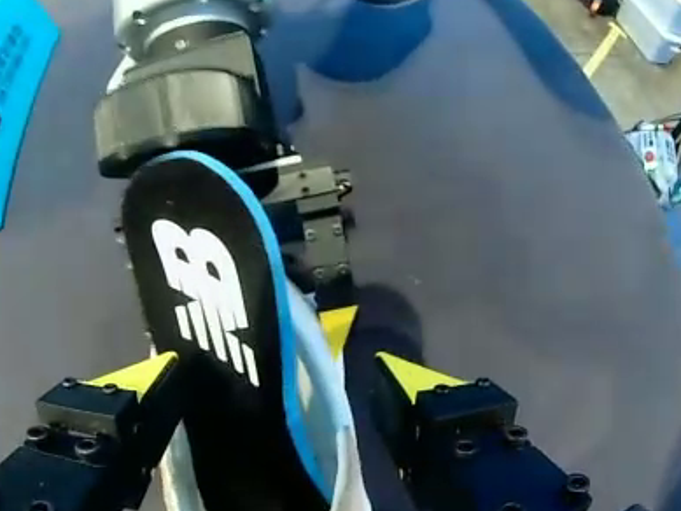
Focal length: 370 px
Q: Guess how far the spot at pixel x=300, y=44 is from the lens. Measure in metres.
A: 0.316 metres.
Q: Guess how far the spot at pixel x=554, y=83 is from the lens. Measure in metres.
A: 0.288 metres.
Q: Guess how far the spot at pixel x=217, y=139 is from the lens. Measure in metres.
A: 0.122 metres.
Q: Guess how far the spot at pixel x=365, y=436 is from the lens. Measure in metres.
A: 0.212 metres.
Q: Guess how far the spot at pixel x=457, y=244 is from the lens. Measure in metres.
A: 0.247 metres.
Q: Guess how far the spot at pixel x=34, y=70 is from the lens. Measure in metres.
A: 0.326 metres.
